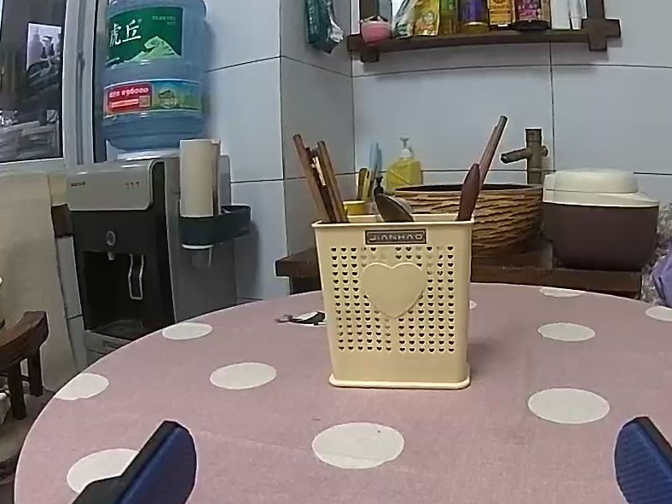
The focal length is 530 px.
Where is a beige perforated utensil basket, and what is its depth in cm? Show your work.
Pixel: (396, 283)
Opposite edges: (324, 301), (468, 301)
Apparent size = 468 − 324 = 144 px
Physical size ≈ 12.9 cm
Depth = focal length × physical size / apparent size = 530 × 12.9 / 144 = 47.5 cm
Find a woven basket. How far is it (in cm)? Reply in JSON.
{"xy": [506, 218], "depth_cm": 107.1}
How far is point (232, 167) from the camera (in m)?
1.242
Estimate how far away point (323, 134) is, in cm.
137.0
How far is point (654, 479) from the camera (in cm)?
9.1
